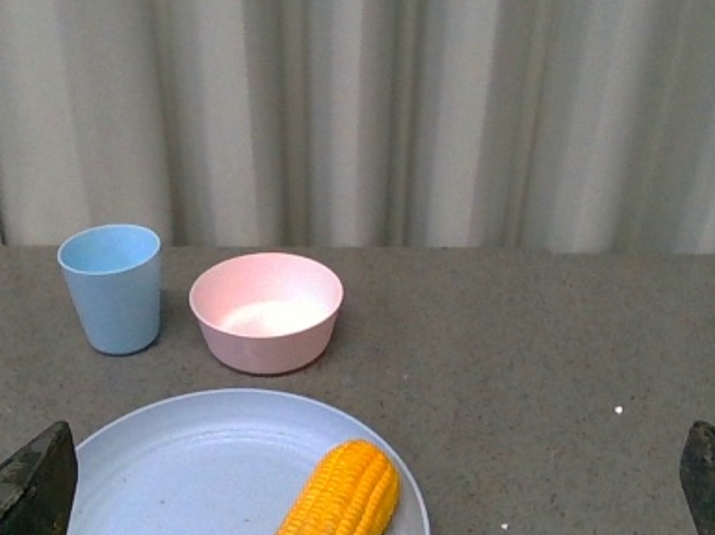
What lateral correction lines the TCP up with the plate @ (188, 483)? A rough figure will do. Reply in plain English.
It's 3 inches left.
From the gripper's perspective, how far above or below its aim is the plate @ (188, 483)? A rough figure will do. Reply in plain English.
Jog 11 inches down.
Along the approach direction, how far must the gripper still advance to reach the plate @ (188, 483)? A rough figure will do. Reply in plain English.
10 inches forward.
